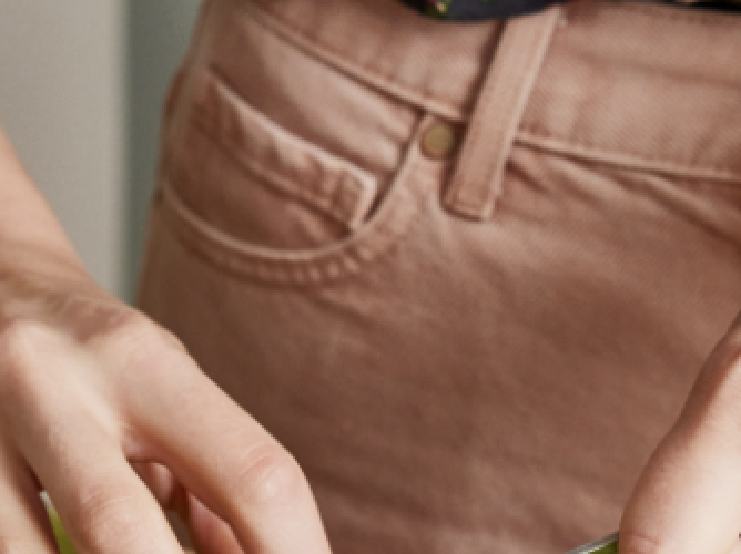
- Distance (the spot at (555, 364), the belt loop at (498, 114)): 0.08 m
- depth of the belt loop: 0.82 m
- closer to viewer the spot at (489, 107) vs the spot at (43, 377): the spot at (43, 377)
